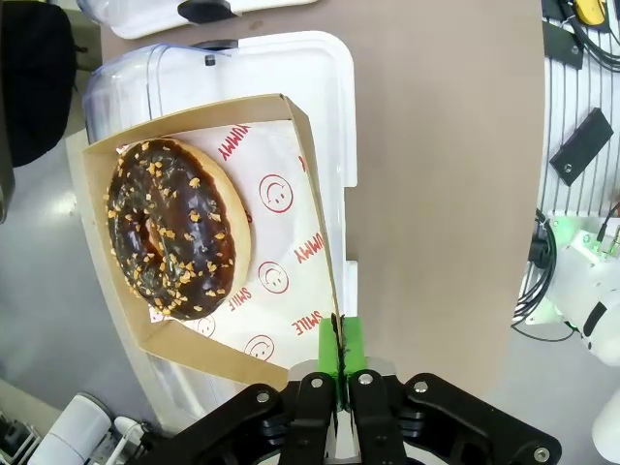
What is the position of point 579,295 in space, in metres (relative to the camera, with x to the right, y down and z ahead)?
(0.458, 0.100, 0.463)

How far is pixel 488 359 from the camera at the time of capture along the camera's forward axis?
19.95 inches

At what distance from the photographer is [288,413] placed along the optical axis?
0.311ft

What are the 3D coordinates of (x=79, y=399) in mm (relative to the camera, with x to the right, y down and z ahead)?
(-1890, 1345, 2235)

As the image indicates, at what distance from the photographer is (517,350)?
133.0cm

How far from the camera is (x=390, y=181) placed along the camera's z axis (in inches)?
16.51

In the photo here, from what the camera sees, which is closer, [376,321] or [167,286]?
[167,286]

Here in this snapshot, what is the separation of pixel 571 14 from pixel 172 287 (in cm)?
66.8

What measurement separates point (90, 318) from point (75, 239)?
21.72 inches

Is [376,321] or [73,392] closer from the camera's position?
[376,321]

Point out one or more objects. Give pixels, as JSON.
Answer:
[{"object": "donut", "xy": [176, 227]}]

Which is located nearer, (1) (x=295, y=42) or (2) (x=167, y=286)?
(2) (x=167, y=286)

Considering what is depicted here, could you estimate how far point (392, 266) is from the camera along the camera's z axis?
46.4 centimetres

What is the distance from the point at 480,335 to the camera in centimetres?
48.9

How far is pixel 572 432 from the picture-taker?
5.087 feet

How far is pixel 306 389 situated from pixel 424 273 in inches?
15.50

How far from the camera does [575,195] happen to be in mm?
512

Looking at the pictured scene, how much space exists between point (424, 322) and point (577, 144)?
41.1 cm
